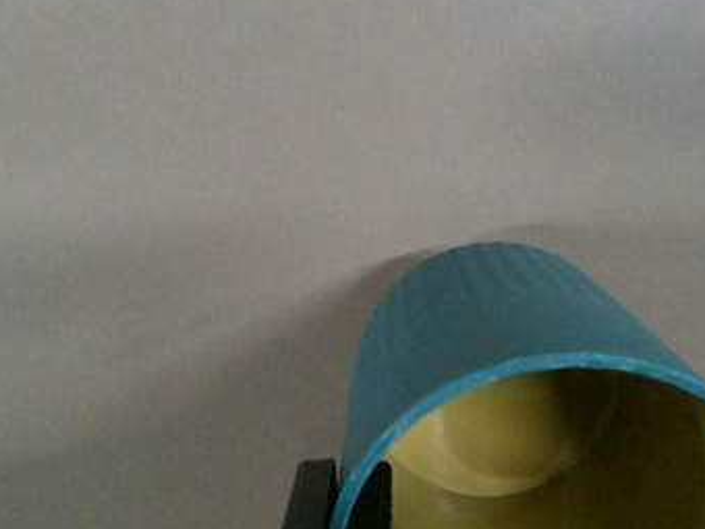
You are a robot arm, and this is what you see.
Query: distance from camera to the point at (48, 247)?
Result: 23.9 cm
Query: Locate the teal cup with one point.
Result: (560, 395)
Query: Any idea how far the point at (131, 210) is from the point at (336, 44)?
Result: 7.6 cm
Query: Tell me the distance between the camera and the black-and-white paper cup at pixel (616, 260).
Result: I don't see any black-and-white paper cup in this image.
